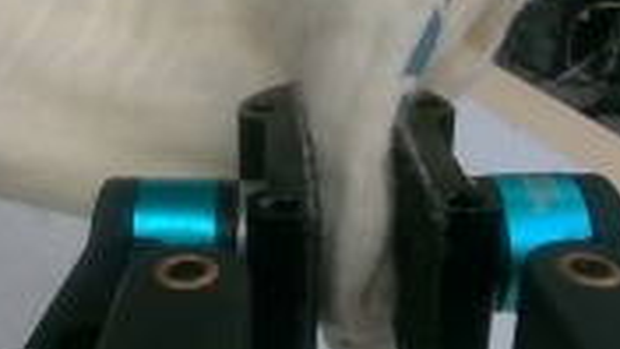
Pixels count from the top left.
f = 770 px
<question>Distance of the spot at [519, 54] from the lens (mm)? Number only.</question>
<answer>1767</answer>
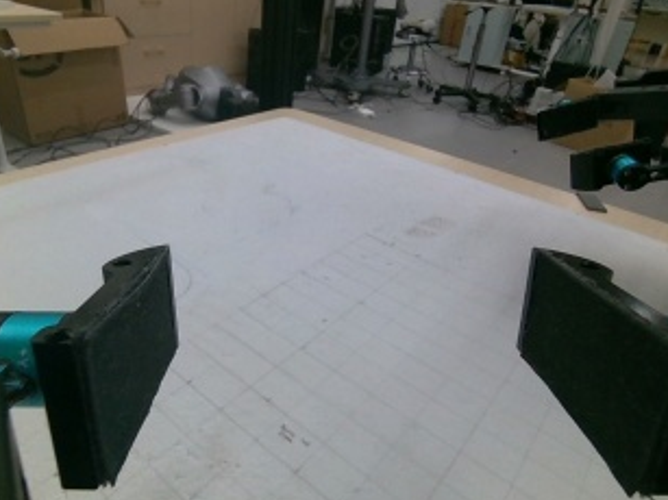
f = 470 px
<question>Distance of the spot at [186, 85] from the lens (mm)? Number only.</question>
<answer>2442</answer>
